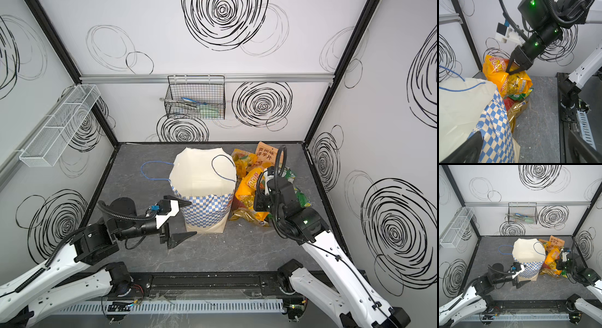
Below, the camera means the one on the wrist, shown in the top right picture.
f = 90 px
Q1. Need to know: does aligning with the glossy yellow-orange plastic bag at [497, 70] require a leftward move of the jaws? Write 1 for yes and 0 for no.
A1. 1

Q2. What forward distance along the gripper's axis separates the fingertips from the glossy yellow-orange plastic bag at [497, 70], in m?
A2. 0.222 meters

